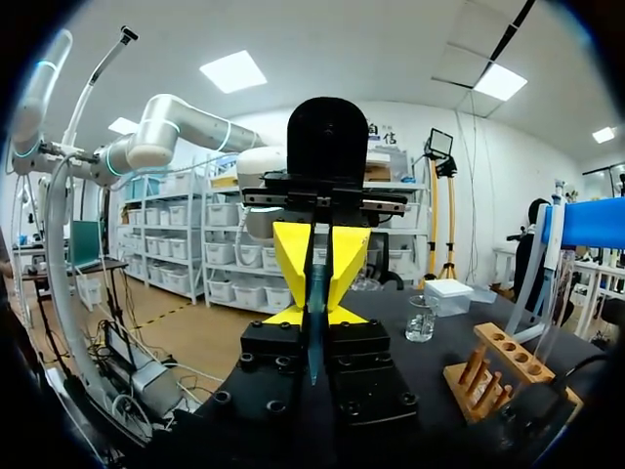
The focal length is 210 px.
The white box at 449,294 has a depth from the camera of 0.41 metres.
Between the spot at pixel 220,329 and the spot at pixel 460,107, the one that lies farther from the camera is the spot at pixel 460,107.
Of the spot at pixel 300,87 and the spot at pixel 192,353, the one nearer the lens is the spot at pixel 192,353.
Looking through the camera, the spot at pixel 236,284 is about 2.00 metres away.
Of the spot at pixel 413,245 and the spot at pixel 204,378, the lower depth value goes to the spot at pixel 204,378.
